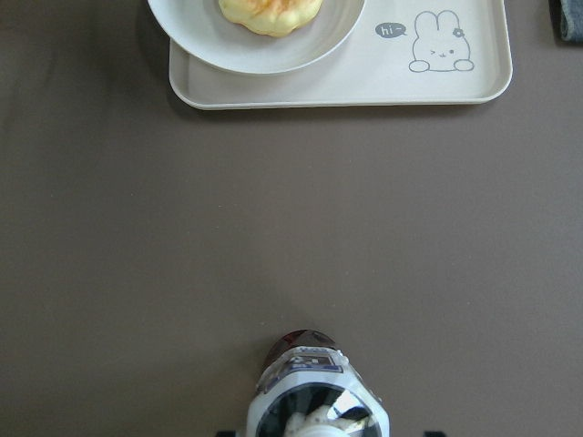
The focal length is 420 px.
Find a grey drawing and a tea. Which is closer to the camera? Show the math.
Grey drawing: pixel (437, 49), depth ~ 39.0 cm
Tea: pixel (313, 400), depth ~ 16.9 cm
Depths: 16.9 < 39.0
Closer to the camera: tea
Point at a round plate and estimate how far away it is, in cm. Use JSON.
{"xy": [191, 26], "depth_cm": 38.0}
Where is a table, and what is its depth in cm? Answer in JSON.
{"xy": [138, 272], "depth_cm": 35.5}
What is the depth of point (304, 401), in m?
0.169
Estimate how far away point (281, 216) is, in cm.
36.4
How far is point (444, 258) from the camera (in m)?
0.357
